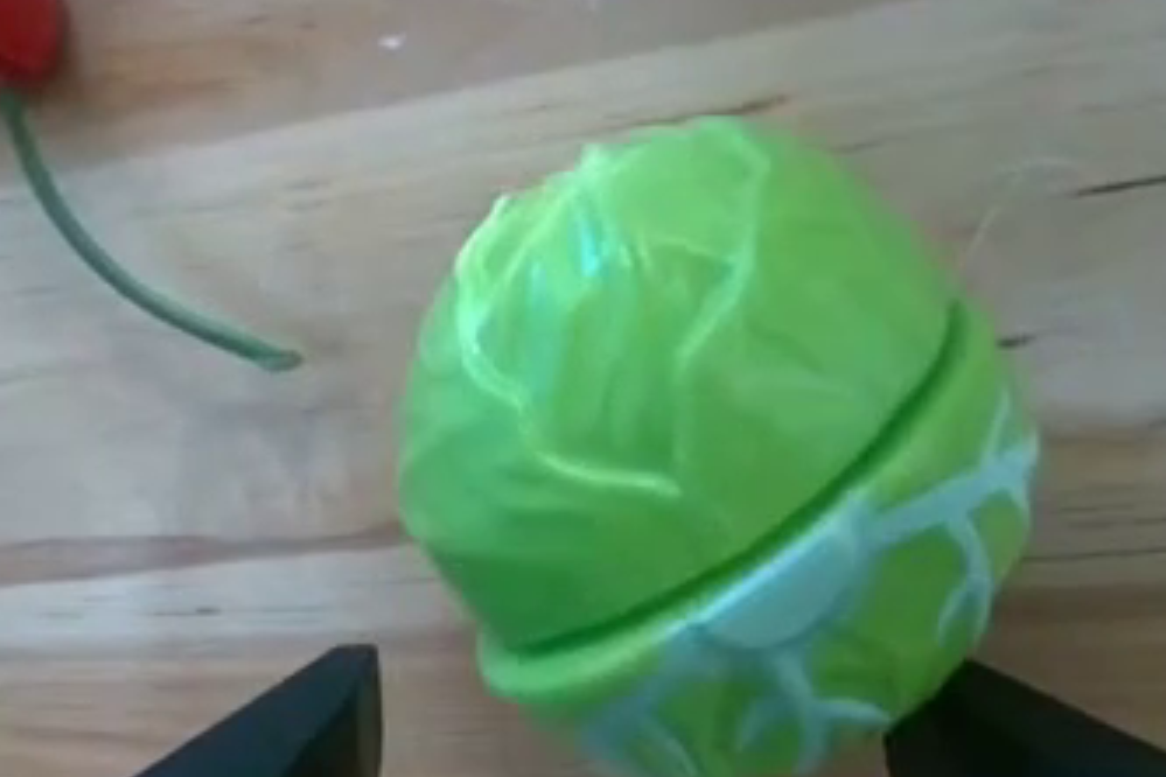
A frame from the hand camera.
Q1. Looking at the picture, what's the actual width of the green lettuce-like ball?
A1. Roughly 4.3 centimetres.

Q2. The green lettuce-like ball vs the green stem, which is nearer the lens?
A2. The green lettuce-like ball is in front.

